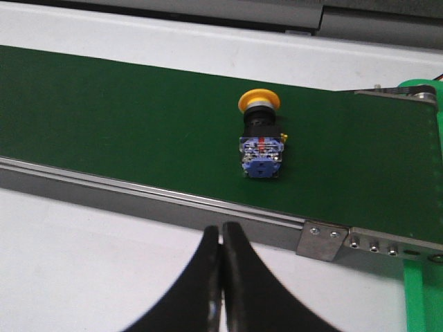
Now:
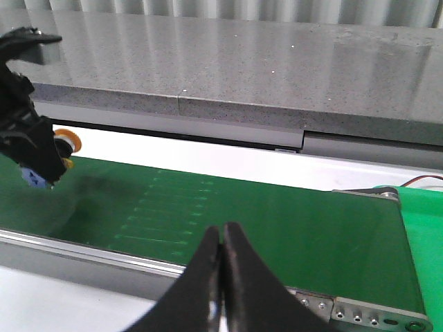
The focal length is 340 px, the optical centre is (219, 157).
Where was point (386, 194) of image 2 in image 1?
[421, 94]
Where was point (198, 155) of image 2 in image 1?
[191, 41]
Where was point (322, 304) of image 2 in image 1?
[335, 233]
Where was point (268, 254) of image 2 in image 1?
[275, 175]
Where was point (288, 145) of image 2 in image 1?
[303, 25]
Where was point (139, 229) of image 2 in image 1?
[122, 146]
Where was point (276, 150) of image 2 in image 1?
[287, 32]
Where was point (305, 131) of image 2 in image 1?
[325, 7]
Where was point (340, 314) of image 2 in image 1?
[354, 244]
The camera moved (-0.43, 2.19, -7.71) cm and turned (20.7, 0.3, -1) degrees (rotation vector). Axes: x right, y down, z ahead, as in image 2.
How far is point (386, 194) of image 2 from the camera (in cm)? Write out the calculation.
In image 1: (421, 94)
Lens distortion: small
Without the rotation = (421, 94) rotated by (-20.7, -0.3, 1) degrees = (419, 222)
Shift in x = 419 − 386 = 33 px
Pixels from centre = 419 − 219 = 200 px
Depth = (focal length × move right − pixels from centre × move ahead) ÷ shift = (340 × (-0.43) − 200 × (-7.71)) ÷ 33 = (-146.2 − (-1542)) ÷ 33 = 1395.8 ÷ 33 = 42.3 cm
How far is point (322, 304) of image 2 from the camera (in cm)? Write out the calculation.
In image 1: (335, 233)
Lens distortion: small
Without the rotation = (335, 233) rotated by (-20.7, -0.3, 1) degrees = (350, 383)
Shift in y = 383 − 304 = 79 px
Pixels from centre = 383 − 157 = 226 px
Depth = (focal length × move down − pixels from centre × move ahead) ÷ shift = (340 × 2.19 − 226 × (-7.71)) ÷ 79 = (744.6 − (-1742.46)) ÷ 79 = 2487.06 ÷ 79 = 31.5 cm
